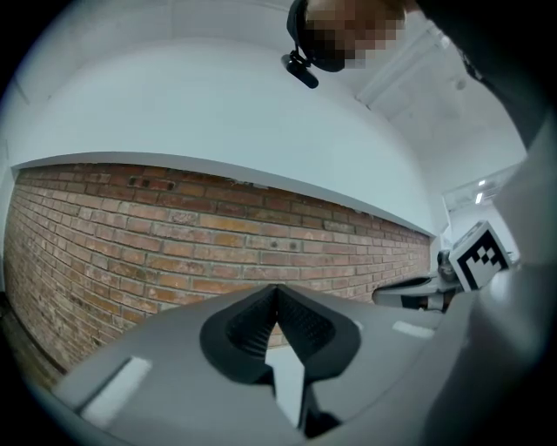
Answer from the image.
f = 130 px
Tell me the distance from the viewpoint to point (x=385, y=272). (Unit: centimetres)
Estimated at 76.7cm.
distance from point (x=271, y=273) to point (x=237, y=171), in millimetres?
Close to 390mm.
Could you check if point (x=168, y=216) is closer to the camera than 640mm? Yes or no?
Yes
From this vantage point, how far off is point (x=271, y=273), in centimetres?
Maybe 48.3cm.
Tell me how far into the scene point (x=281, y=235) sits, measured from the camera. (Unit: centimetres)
Looks like 52.8cm.
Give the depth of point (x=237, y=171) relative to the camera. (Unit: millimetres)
405mm from the camera.
